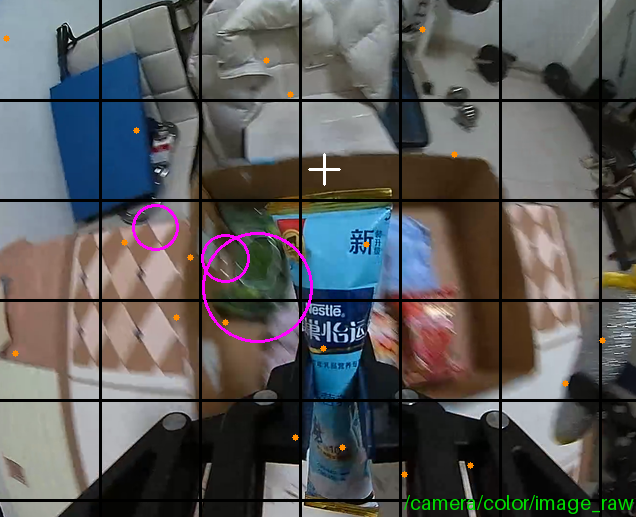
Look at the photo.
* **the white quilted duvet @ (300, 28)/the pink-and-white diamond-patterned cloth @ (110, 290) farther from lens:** The white quilted duvet.
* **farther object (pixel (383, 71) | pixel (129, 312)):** Pixel (383, 71).
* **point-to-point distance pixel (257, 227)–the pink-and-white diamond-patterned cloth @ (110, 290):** 9 inches.
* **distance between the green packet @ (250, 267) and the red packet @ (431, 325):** 8 inches.
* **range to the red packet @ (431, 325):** 12 inches.
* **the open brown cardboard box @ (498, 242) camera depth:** 11 inches.
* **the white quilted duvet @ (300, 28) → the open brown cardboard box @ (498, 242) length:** 27 inches.
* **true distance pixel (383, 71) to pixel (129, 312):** 33 inches.
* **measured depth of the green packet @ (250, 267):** 12 inches.
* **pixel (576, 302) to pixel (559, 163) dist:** 62 inches.
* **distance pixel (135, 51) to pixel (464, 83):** 69 inches.
